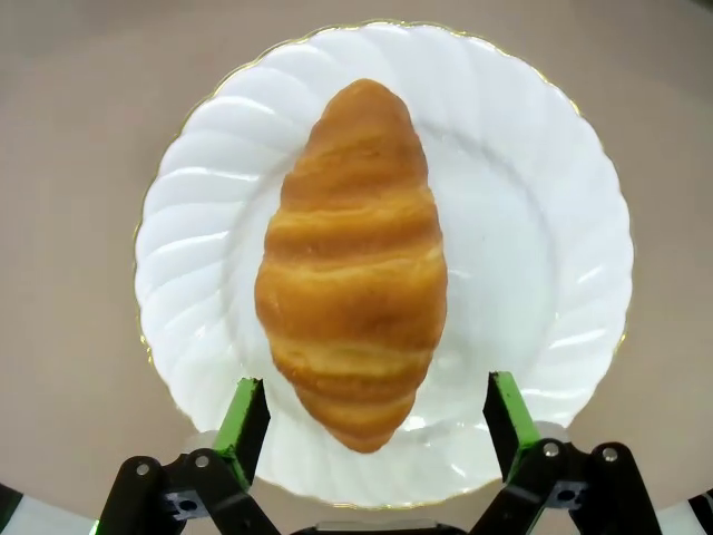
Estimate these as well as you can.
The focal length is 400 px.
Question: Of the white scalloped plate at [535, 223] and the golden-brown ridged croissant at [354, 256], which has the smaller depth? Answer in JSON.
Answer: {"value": "golden-brown ridged croissant"}

